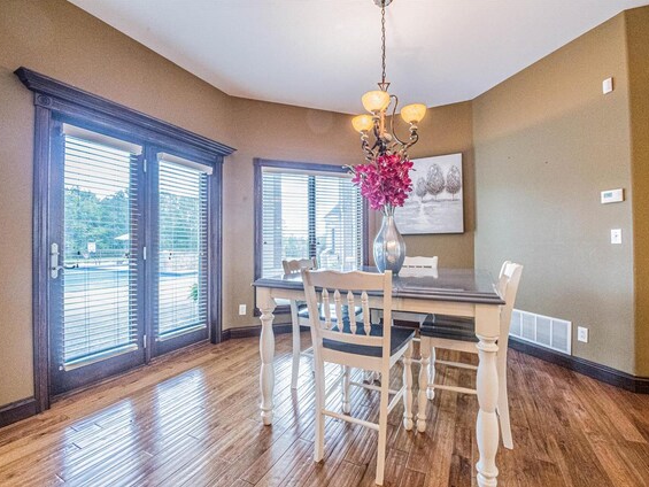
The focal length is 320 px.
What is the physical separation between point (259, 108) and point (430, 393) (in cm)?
343

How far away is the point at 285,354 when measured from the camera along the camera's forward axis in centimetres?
315

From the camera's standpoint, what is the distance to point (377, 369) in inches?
59.9

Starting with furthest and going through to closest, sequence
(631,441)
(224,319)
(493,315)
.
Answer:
(224,319), (631,441), (493,315)

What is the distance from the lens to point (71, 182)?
7.62 ft

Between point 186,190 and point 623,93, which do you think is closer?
point 623,93

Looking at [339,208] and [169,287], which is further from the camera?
[339,208]

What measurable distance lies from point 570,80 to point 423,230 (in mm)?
1949

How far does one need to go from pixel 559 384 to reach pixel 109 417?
3165 mm

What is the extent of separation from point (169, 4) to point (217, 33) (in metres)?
0.40

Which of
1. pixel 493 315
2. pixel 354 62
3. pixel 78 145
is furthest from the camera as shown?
pixel 354 62

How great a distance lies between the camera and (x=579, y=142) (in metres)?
2.74

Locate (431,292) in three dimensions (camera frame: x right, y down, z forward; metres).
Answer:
(0.50, 0.23, 1.52)

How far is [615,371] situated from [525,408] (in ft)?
3.13

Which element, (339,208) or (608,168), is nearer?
(608,168)

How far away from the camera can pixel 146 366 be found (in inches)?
110

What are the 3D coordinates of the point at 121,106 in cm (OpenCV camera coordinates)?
(-159, -107, 251)

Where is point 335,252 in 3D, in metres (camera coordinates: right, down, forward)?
(0.14, 0.11, 4.16)

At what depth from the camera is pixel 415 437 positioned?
1800 millimetres

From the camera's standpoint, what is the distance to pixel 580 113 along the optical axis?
108 inches

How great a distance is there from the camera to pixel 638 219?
234 cm

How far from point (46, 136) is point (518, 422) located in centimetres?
349

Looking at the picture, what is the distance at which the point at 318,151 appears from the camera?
4.07 metres
